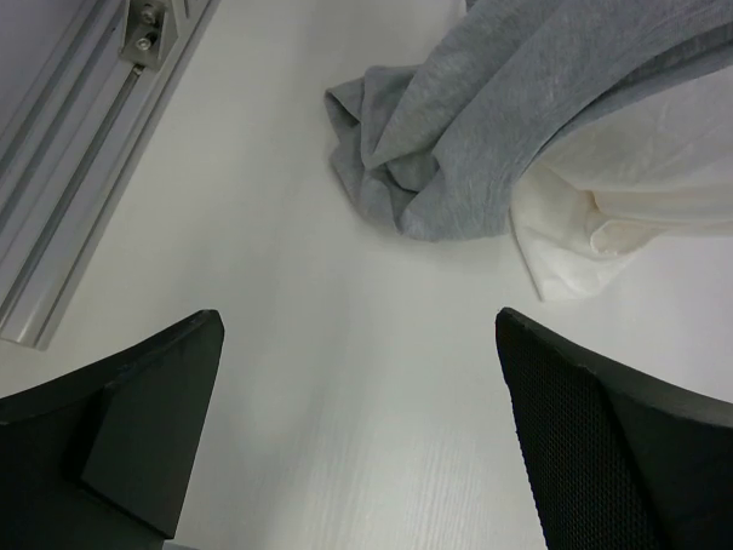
Operator: The grey cloth at pixel <556, 47> sideways from the fingers: how far?
Robot: 117 millimeters right to line up with the grey cloth at pixel <556, 47>.
Operator: What's the forward offset of the grey cloth at pixel <556, 47> from the fingertips along the tool axis?
Robot: 191 millimeters more.
